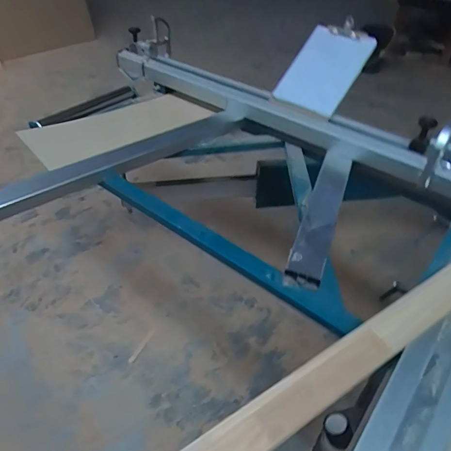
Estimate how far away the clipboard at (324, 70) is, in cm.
121.1
